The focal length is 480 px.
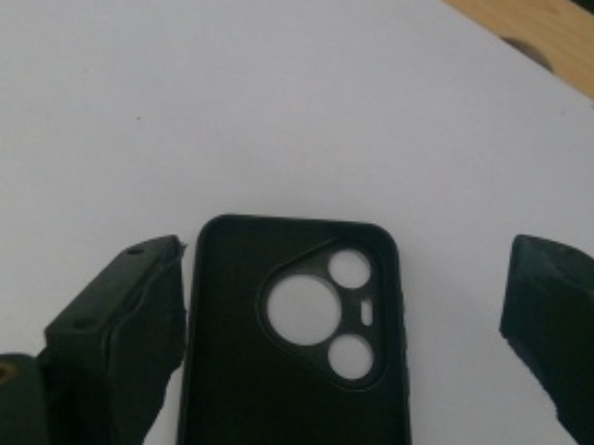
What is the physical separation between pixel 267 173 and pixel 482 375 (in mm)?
120

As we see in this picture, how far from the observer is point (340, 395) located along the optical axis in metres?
0.172

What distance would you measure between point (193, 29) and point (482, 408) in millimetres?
215

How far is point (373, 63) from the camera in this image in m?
0.249

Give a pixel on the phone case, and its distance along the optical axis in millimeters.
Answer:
(293, 357), 176 millimeters

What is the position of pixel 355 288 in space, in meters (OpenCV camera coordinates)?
(0.023, 0.027, 0.192)

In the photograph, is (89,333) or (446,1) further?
(446,1)

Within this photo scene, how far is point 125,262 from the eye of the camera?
0.088 m

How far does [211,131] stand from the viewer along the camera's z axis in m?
0.217

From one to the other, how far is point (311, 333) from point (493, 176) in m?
0.117

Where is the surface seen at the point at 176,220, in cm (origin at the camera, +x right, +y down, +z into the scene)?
(-4.9, -0.1, 19.6)

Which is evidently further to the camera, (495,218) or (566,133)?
(566,133)

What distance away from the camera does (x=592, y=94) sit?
0.938 feet

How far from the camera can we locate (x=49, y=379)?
66 millimetres

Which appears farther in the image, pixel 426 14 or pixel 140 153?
pixel 426 14

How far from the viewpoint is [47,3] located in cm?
23.7

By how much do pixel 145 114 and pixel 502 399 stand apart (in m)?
0.190

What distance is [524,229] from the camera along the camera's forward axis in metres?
0.217
